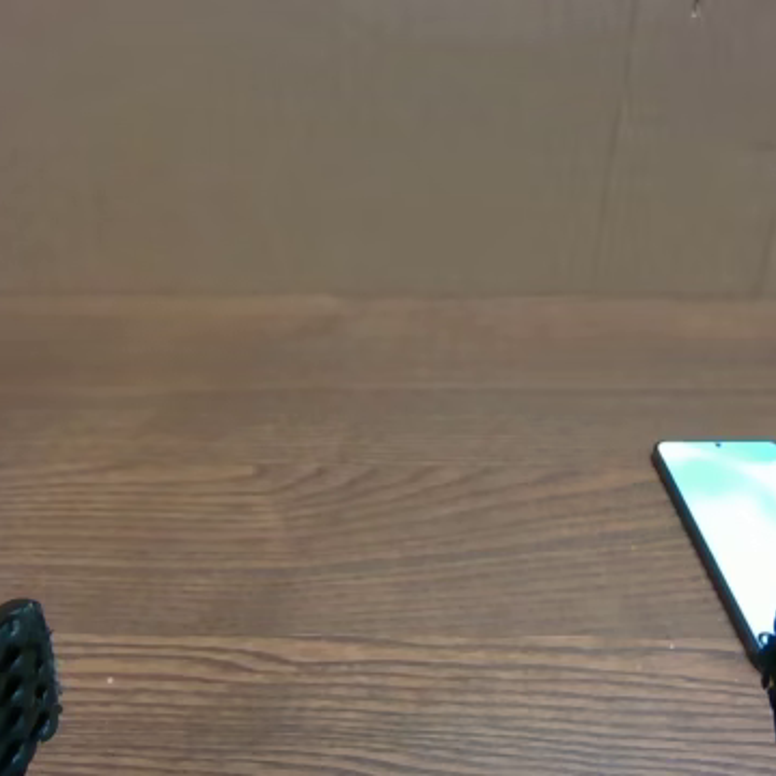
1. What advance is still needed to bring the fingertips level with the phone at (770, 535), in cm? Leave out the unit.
20.2
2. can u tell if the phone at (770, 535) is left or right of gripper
right
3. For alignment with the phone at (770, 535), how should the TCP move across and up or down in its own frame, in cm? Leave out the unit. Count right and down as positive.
[18.4, 14.0]
